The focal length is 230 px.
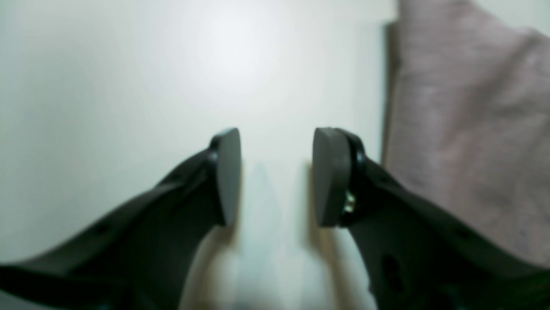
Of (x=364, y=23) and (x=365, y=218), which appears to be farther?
(x=364, y=23)

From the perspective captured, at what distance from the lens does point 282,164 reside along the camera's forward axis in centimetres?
13.5

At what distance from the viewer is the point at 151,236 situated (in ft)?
0.20

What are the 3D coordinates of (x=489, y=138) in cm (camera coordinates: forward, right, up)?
(14.7, 13.4, 1.2)

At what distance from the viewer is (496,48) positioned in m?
0.15

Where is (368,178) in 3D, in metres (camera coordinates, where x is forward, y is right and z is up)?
(0.081, 0.031, -0.007)

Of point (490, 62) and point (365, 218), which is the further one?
point (490, 62)

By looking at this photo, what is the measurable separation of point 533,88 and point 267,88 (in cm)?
17.3

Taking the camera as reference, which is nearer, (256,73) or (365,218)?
(365,218)

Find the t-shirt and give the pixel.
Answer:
(463, 128)

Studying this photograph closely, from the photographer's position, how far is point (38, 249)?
118 millimetres

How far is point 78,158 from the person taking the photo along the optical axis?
121 mm

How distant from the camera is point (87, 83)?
12.3 centimetres

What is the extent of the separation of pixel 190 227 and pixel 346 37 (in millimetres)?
135

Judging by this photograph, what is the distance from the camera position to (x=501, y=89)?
0.15 metres

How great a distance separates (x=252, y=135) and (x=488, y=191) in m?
0.15

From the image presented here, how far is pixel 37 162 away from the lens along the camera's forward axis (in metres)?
0.12

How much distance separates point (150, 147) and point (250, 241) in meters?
0.07
